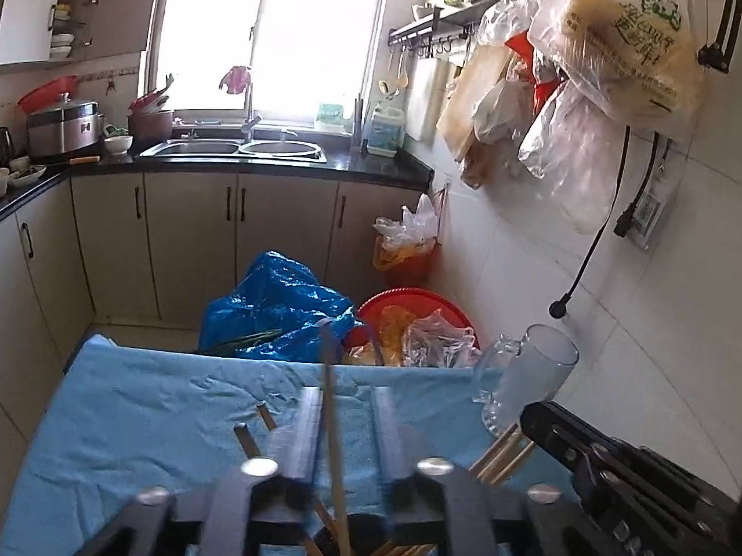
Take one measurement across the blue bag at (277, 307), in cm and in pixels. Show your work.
Real span ≈ 30.7 cm
Edges: (214, 300), (356, 316)
Span in pixels = sqrt((356 - 214)^2 + (316 - 300)^2) = 143 px
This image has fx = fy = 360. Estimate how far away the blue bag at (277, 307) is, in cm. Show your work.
Distance from the camera = focal length * real span / span in pixels = 360 * 30.7 / 143 = 77.3 cm
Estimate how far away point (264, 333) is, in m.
0.744
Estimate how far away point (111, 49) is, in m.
1.129
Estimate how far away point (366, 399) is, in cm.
46.7
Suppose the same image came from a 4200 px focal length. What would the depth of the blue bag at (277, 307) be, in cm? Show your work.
Distance from the camera = focal length * real span / span in pixels = 4200 * 30.7 / 143 = 901.7 cm
